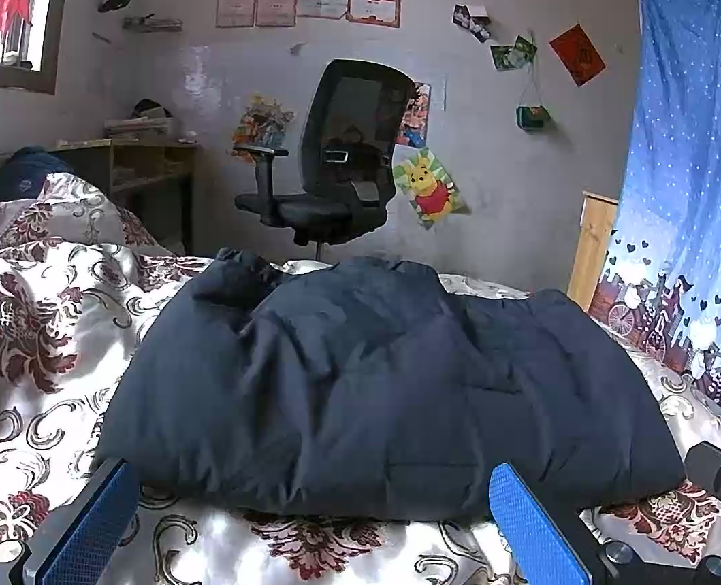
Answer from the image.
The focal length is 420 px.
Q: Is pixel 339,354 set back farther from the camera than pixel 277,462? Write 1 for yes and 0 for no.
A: 1
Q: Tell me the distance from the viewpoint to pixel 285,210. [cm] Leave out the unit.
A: 131.2
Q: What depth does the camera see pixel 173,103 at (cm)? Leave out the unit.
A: 181.0
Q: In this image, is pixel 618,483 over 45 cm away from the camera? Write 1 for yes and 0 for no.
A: 0
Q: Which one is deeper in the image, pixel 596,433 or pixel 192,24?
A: pixel 192,24
